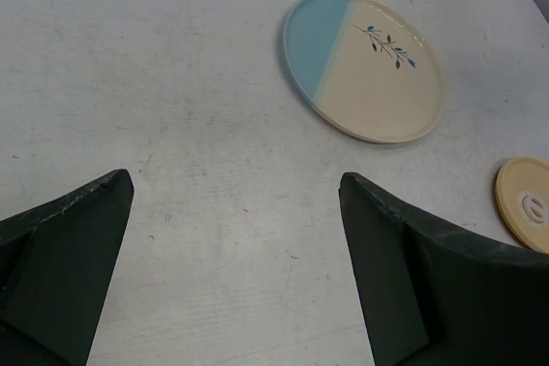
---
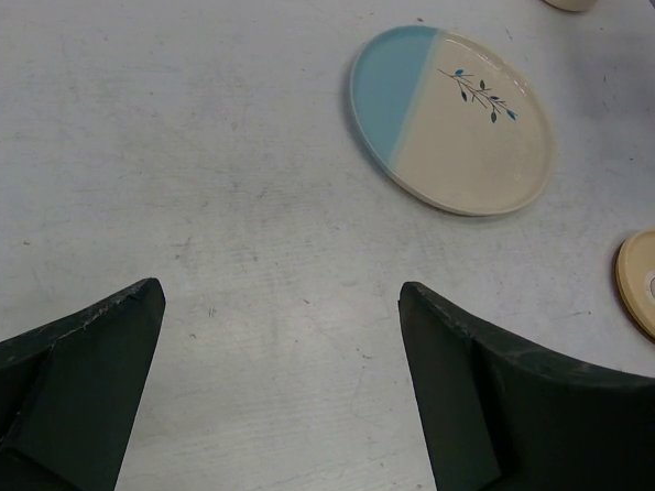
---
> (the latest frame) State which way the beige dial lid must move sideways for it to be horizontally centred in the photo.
left
